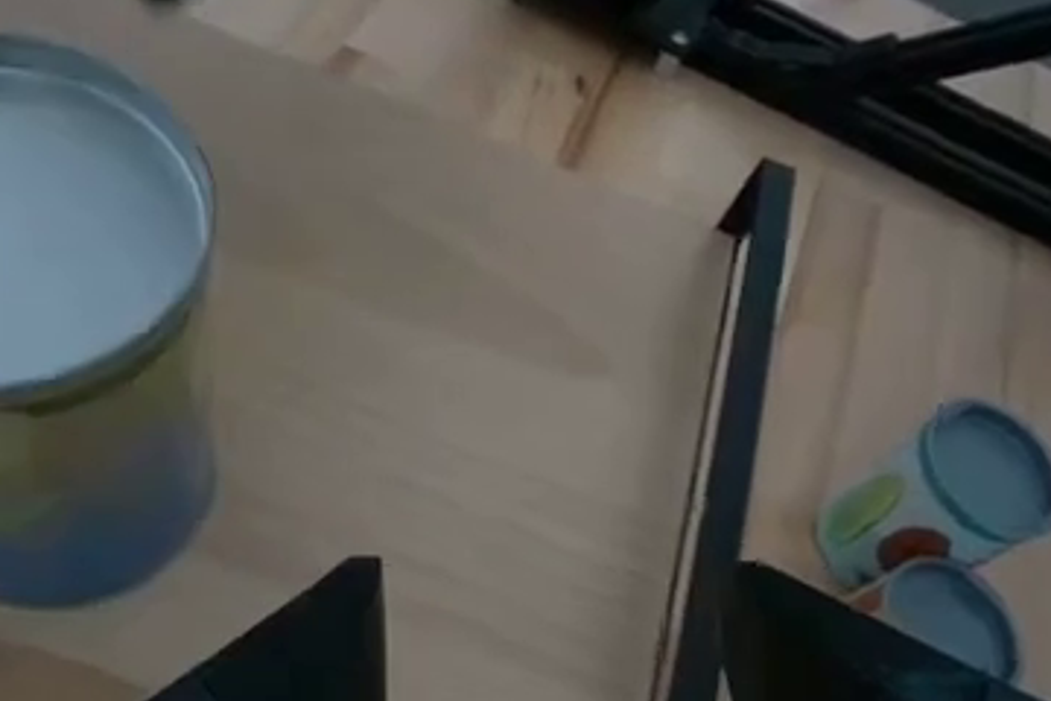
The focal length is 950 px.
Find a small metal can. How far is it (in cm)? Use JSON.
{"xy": [959, 498], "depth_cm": 38.1}
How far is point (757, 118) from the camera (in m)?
0.58
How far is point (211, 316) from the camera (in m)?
0.25
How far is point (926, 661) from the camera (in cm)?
7.9
